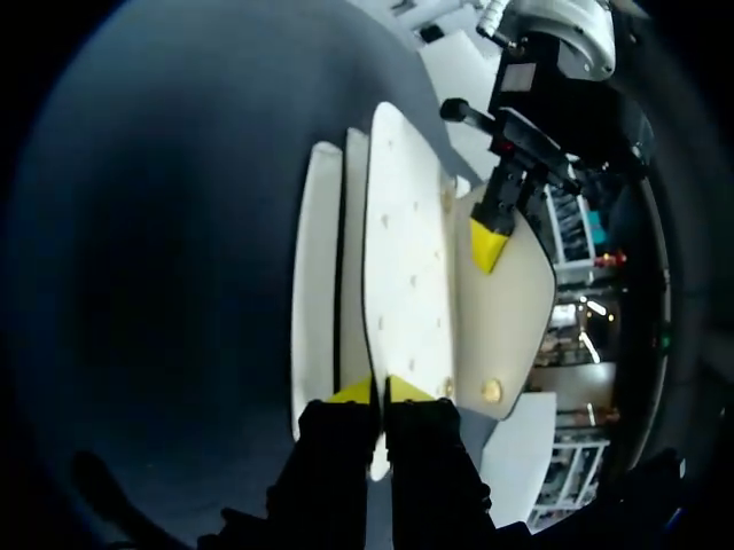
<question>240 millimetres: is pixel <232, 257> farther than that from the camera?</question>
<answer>no</answer>
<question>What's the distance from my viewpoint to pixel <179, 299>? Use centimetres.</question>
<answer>8.1 centimetres</answer>
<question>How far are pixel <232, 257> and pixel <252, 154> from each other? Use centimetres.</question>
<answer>6.2 centimetres</answer>
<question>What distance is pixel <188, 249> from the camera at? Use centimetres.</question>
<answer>8.5 centimetres</answer>
